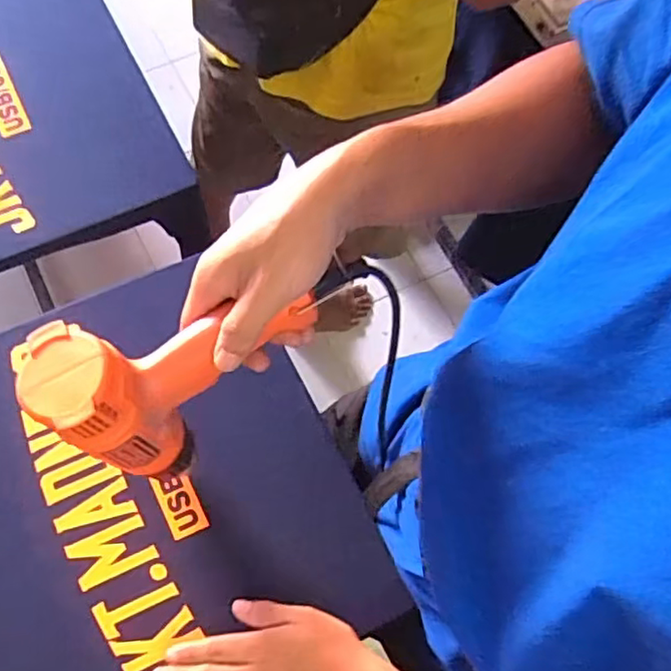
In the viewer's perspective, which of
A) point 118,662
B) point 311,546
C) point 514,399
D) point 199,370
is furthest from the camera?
point 311,546

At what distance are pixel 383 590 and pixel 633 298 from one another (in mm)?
354

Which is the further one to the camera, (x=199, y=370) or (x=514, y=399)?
(x=199, y=370)

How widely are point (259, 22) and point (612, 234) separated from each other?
1.817 ft

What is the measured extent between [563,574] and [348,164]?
24.5 cm

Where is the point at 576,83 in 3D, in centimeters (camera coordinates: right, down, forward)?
(14.6, -15.2, 44.1)

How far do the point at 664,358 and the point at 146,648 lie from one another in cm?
43.8

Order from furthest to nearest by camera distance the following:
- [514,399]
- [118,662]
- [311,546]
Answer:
[311,546] → [118,662] → [514,399]

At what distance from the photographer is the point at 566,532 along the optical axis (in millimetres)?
333

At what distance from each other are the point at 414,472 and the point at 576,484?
0.576 ft

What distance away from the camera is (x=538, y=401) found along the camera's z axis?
0.34 m

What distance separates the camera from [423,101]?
866 mm

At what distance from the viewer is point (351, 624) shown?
504mm

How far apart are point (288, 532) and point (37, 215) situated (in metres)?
0.42

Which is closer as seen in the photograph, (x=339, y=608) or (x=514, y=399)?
(x=514, y=399)

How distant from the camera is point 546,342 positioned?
325 mm

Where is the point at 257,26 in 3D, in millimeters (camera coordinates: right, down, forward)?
(-91, -331, 731)

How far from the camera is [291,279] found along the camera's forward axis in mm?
368

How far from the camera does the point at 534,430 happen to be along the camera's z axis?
345mm

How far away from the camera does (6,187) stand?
66.6 centimetres

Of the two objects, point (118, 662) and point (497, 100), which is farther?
point (118, 662)

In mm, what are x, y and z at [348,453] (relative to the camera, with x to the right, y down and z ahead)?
(12, 135, 701)

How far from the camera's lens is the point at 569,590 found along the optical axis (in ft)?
1.02
